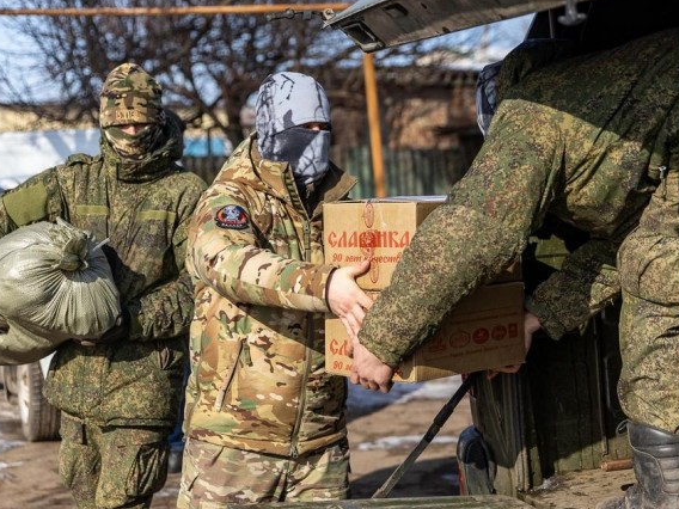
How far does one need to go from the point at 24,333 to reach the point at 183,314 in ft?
2.04

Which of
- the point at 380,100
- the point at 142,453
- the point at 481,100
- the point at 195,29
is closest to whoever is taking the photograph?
the point at 481,100

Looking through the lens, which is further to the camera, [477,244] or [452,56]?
[452,56]

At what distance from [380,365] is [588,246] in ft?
2.71

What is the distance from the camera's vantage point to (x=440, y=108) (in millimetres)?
23339

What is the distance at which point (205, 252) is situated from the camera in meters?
3.51

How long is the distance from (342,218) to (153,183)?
1.71 metres

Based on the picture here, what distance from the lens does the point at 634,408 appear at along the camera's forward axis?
3.06 meters

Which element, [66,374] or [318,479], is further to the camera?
[66,374]

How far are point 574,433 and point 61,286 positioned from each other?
1961 millimetres

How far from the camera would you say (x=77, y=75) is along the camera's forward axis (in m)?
14.2

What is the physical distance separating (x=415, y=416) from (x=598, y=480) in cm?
490

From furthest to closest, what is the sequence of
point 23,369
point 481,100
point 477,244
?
point 23,369
point 481,100
point 477,244

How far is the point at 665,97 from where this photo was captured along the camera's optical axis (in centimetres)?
296

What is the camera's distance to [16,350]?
481 centimetres

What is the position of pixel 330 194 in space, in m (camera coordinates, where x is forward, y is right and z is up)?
(3.84, -0.03, 0.19)

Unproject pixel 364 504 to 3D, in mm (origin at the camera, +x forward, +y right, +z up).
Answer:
(3519, 72, -736)

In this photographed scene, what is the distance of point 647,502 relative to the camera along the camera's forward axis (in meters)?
3.04

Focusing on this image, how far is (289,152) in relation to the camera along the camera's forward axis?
3.74 metres

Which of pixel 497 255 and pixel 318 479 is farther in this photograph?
pixel 318 479

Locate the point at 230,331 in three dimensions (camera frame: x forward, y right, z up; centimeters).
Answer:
(373, -34, -24)

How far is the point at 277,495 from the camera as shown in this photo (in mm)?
3806

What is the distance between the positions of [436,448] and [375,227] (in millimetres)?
4547
